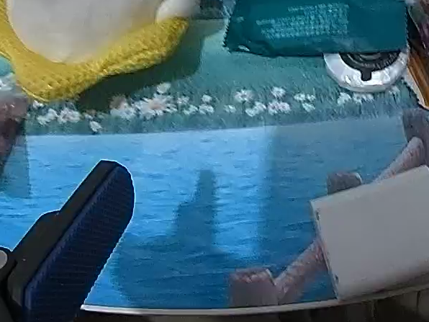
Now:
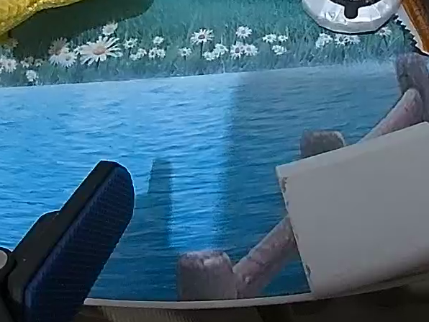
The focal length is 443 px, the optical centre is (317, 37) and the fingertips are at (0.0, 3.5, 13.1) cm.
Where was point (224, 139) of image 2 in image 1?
[265, 179]
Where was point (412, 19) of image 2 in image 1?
[416, 80]
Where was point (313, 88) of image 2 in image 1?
[336, 138]
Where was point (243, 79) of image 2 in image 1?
[279, 131]
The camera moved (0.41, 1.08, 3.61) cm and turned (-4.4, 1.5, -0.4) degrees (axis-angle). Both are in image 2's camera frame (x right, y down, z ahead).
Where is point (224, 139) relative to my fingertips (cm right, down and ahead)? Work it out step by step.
In image 1: (265, 179)
Lens distortion: small
Corrected for the turn = (265, 179) rotated by (4.4, -1.5, 0.4) degrees = (254, 142)
Disparity in x = 254 - 224 = 30 px
Pixels from centre = 254 - 317 = -63 px
Depth = (focal length × move right - pixels from centre × move ahead) / disparity = (443 × 0.41 - (-63) × 3.61) / 30 = (181.63 - (-227.43)) / 30 = 409.06 / 30 = 13.6 cm
Right of the camera ≈ -3.0 cm
Down from the camera ≈ 3.2 cm
From the fingertips = (right, down, depth) - fingertips = (-3.0, 3.2, 13.6) - (0.0, 3.5, 13.1) = (-3.0, -0.3, 0.5) cm
Would closing now pinch that exact spot? maybe
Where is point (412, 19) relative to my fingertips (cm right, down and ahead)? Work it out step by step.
In image 1: (416, 80)
Lens distortion: small
Corrected for the turn = (416, 80) rotated by (4.4, -1.5, 0.4) degrees = (403, 46)
Disparity in y = 46 - 19 = 27 px
Pixels from centre = 46 - 37 = 9 px
Depth = (focal length × move down - pixels from centre × move ahead) / disparity = (443 × 1.08 - 9 × 3.61) / 27 = (478.44 - 32.49) / 27 = 445.95 / 27 = 16.5 cm
Right of the camera = (x - centre x) × depth / focal length = (412 - 317) × 16.5 / 443 = 3.5 cm
Down from the camera = (y - centre y) × depth / focal length = (19 - 37) × 16.5 / 443 = -0.7 cm
From the fingertips = (right, down, depth) - fingertips = (3.5, -0.7, 16.5) - (0.0, 3.5, 13.1) = (3.5, -4.2, 3.4) cm
Would closing now pinch that exact spot? no
